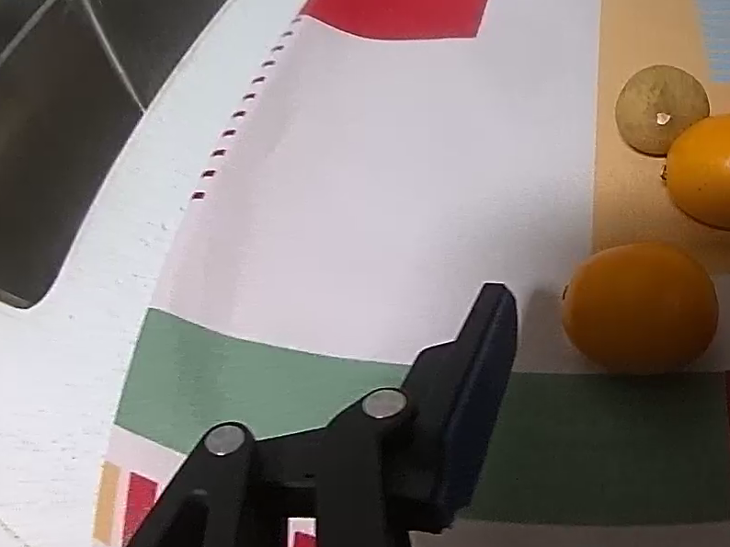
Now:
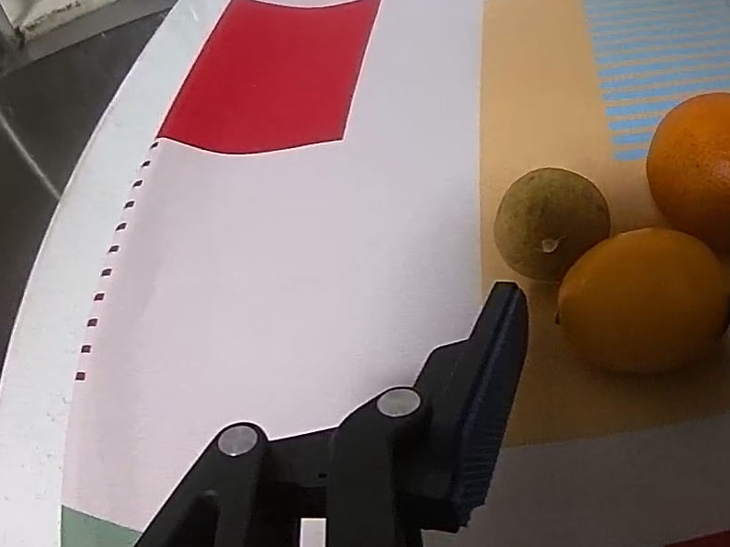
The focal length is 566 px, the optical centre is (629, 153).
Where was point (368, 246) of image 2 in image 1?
[496, 117]
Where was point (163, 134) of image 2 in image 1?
[305, 12]
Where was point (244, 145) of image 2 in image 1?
[380, 32]
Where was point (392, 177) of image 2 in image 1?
[520, 70]
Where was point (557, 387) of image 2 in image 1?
[651, 235]
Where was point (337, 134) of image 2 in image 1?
[471, 33]
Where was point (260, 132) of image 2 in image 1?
[397, 24]
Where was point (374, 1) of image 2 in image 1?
out of view
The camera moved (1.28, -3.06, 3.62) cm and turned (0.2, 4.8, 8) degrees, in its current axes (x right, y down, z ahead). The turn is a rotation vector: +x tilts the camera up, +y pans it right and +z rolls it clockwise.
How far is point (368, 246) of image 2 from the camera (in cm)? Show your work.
In image 1: (496, 117)
Lens distortion: too large to triangulate
Depth by eye ≈ 14.8 cm
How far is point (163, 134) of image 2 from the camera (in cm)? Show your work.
In image 1: (305, 12)
Lens distortion: too large to triangulate
Depth by eye ≈ 16.0 cm
